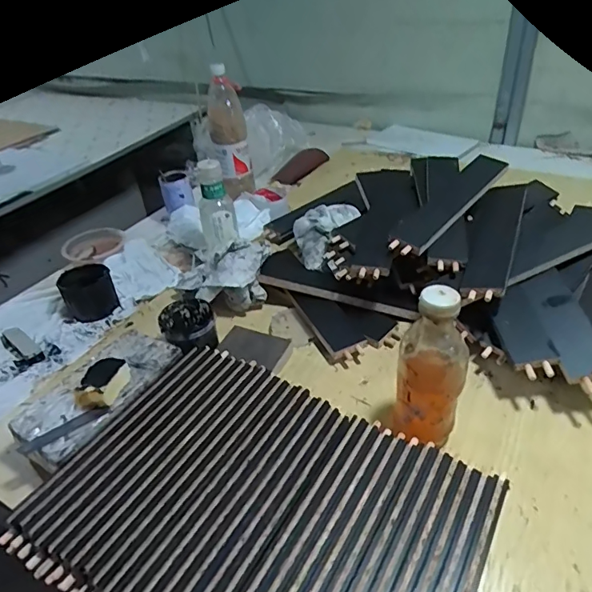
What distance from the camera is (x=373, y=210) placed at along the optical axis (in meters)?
0.83

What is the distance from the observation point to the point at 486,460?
557mm

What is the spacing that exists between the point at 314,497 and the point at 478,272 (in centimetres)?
38.4

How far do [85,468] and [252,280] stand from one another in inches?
14.32

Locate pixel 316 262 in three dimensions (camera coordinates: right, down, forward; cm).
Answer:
(3.7, -6.1, 85.7)

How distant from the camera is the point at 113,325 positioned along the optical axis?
805mm

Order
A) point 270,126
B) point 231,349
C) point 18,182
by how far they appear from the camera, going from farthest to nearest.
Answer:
1. point 270,126
2. point 18,182
3. point 231,349

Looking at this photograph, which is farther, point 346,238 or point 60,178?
point 60,178

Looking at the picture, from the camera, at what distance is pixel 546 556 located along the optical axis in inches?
18.29

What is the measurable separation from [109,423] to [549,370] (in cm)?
52.9

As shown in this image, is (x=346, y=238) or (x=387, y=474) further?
(x=346, y=238)

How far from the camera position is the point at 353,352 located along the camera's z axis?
0.69 meters

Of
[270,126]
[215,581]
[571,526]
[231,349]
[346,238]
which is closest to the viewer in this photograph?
[215,581]

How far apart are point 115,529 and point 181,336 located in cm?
26.0

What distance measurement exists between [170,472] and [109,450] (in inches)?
3.13

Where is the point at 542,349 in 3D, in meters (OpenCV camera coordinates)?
(0.310, 0.067, 0.597)

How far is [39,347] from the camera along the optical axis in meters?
0.74

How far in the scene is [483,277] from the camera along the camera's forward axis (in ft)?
2.15

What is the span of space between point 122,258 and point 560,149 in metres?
1.21

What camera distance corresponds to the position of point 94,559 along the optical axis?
1.428ft

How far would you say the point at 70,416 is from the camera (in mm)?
562

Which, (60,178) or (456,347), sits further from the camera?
(60,178)

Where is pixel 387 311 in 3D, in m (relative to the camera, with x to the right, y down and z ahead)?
(0.145, 0.025, 0.754)
